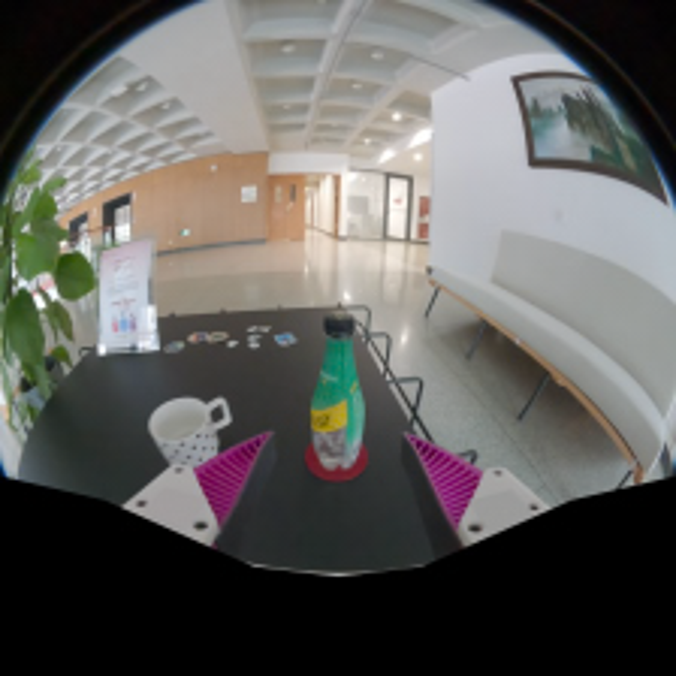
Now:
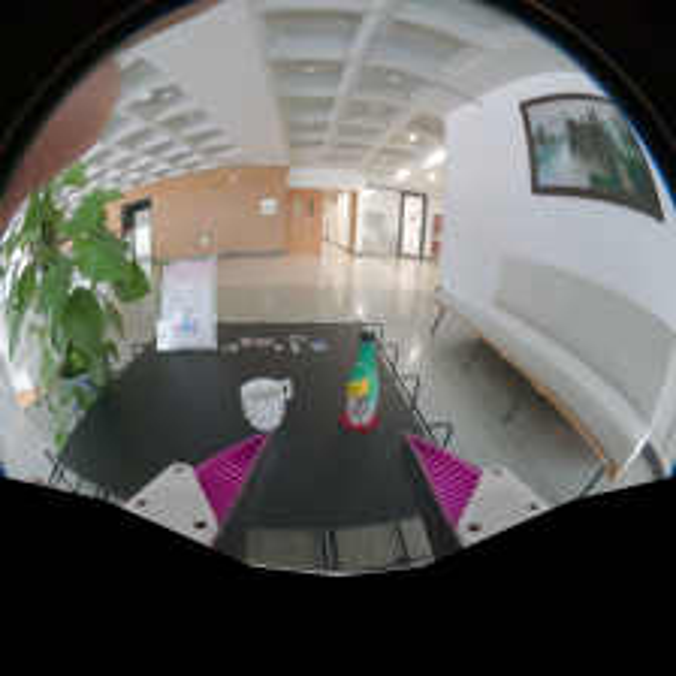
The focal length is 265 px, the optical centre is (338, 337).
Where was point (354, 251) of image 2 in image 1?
[339, 236]
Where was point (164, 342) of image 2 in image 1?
[102, 344]
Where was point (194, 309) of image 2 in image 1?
[131, 300]
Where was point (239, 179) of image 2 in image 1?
[219, 168]
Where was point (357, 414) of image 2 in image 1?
[331, 453]
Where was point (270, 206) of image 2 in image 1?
[250, 194]
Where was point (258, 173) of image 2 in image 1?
[237, 161]
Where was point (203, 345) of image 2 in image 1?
[142, 345]
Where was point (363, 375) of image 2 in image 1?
[336, 397]
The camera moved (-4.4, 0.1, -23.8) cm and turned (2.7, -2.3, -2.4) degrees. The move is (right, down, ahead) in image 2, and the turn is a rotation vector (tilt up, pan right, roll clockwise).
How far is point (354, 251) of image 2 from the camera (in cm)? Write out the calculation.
In image 1: (339, 236)
Lens distortion: small
Corrected for the turn = (339, 236) rotated by (-2.7, 2.3, 2.4) degrees = (353, 250)
Disparity in x = 353 - 354 = -1 px, too small to triangulate
Depth by eye: about 691.8 cm
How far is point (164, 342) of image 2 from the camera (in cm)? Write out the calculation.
In image 1: (102, 344)
Lens distortion: too large to triangulate
Depth by eye: about 81.1 cm
